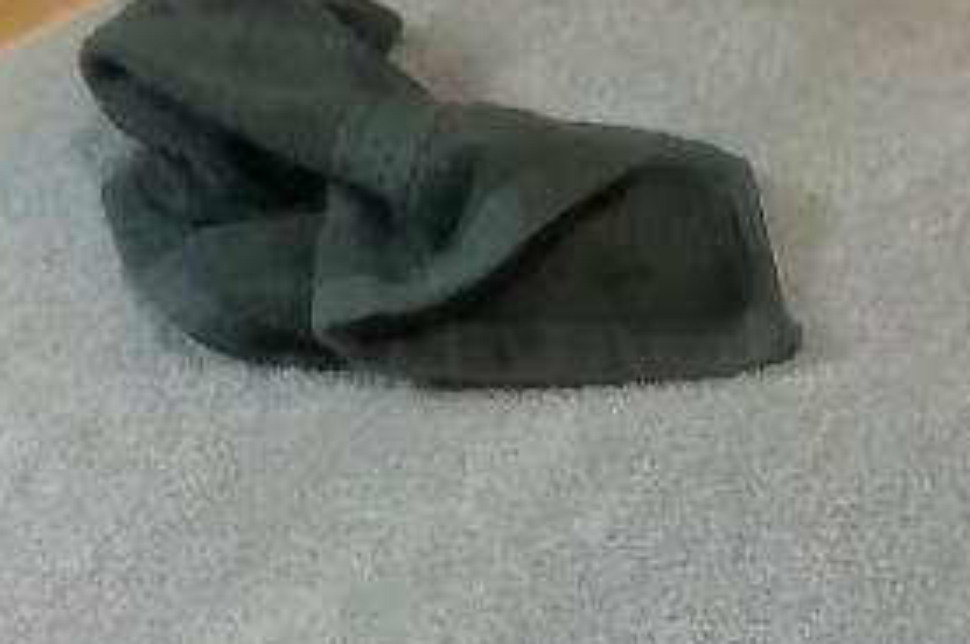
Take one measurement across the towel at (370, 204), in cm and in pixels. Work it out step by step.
Real size ≈ 19.4 cm
Endpoints: (84, 73), (734, 371)
Size in the image = sqrt((734 - 84)^2 + (371 - 73)^2) = 715 px
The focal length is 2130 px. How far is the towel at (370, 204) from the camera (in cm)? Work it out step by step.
Distance from the camera = focal length * real size / size in the image = 2130 * 19.4 / 715 = 57.8 cm
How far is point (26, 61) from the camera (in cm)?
60.5
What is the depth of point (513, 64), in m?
0.63
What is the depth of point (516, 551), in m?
0.50
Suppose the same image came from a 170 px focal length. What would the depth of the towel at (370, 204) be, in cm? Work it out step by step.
Distance from the camera = focal length * real size / size in the image = 170 * 19.4 / 715 = 4.6 cm
